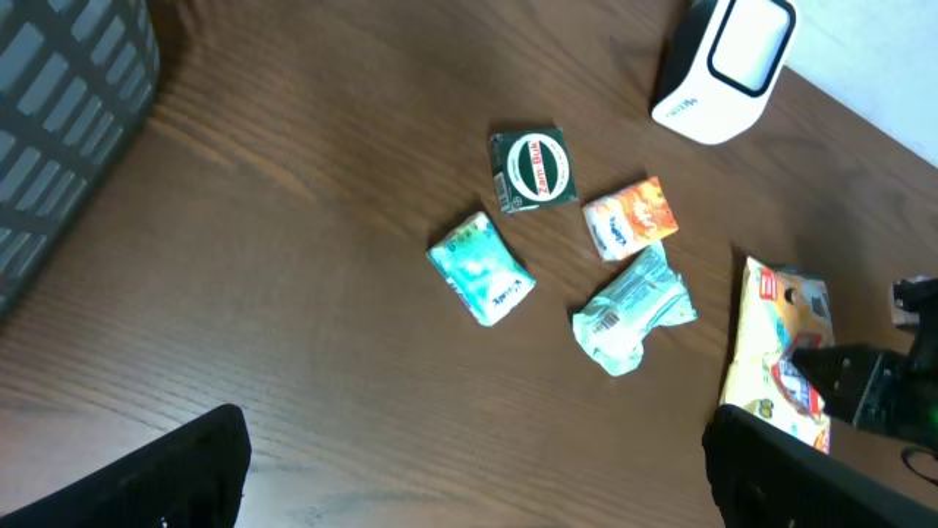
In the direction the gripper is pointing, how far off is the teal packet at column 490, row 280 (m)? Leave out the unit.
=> 0.247
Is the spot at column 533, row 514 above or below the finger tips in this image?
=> Below.
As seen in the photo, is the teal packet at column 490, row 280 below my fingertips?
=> No.
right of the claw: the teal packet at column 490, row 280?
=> Yes.
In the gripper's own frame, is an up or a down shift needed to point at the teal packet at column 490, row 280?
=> down
